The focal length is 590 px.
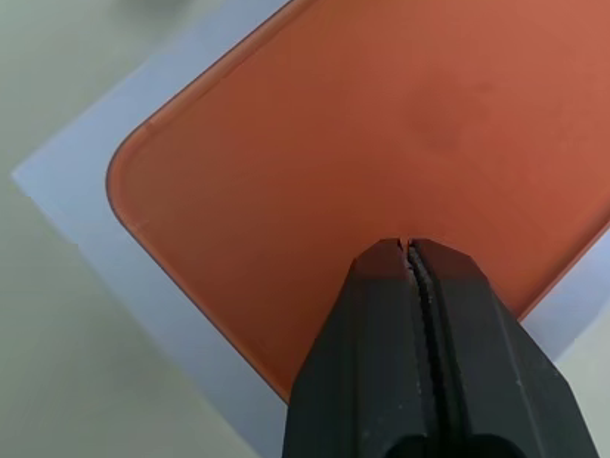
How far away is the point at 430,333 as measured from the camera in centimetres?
7.0

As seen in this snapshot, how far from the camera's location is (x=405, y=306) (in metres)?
0.072

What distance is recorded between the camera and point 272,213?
0.337 feet

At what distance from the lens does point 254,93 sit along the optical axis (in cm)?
10.9

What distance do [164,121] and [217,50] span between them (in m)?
0.018

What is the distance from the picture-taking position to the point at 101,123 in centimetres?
11.5

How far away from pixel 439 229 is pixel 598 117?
0.038 metres

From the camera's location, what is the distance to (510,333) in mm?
67

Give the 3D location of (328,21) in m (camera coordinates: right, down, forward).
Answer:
(0.005, -0.040, 0.112)

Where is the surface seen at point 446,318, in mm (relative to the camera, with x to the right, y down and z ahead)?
(17, 11, 69)

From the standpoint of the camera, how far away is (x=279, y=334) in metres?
0.096

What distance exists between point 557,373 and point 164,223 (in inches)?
2.68

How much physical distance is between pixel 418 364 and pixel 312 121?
5.5cm

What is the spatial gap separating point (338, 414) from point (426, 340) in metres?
0.015

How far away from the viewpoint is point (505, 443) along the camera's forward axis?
0.056m

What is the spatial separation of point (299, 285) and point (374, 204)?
20mm

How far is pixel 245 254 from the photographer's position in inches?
3.96

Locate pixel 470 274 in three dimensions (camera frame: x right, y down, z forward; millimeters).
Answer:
(22, 6, 75)
